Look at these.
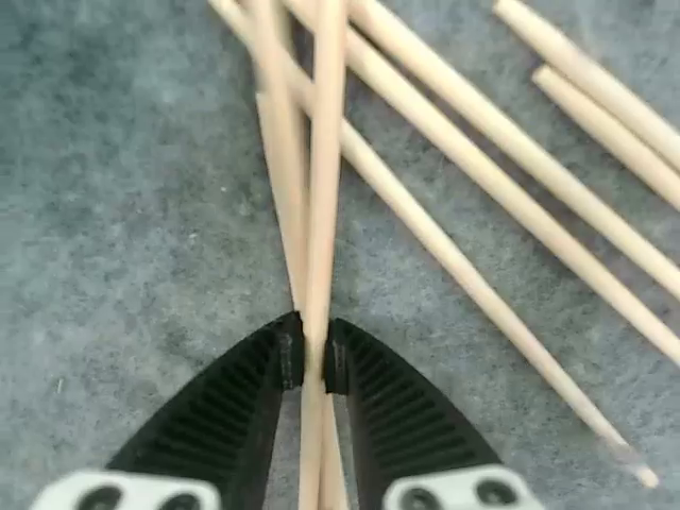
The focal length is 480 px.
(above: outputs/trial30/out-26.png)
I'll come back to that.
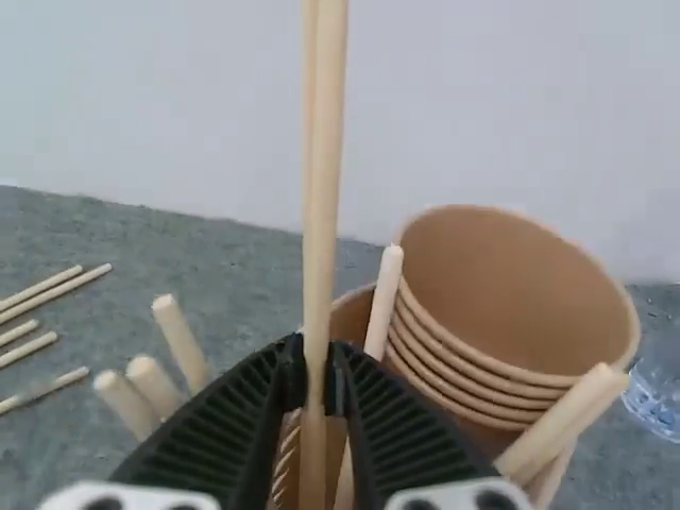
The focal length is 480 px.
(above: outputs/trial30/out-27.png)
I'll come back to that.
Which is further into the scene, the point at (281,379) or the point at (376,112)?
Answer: The point at (376,112)
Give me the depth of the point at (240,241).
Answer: 0.405 metres
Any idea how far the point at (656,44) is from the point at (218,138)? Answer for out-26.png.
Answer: 0.123 metres
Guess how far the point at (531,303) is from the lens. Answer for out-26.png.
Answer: 0.160 metres
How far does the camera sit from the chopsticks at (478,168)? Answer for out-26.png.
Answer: 0.138 metres
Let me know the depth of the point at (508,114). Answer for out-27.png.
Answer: 0.389 metres
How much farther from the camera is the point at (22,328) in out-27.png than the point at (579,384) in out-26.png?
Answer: 0.125 metres
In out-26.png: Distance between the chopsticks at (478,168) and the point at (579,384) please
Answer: 0.094 metres
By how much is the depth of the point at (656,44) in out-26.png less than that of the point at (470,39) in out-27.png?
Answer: 0.218 metres
